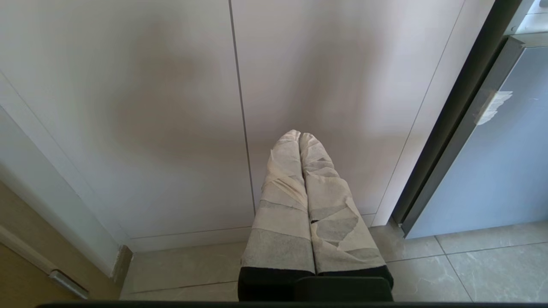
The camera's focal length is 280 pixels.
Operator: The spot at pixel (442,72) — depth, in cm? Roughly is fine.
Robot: 66 cm.
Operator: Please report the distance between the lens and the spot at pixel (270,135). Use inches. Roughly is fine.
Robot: 29 in.
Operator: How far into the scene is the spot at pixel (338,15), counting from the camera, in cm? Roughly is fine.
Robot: 54 cm.
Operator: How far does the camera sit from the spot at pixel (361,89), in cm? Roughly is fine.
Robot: 67 cm.
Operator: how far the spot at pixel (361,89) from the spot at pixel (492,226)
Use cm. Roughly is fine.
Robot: 88 cm.
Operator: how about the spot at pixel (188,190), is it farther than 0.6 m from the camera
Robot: Yep.
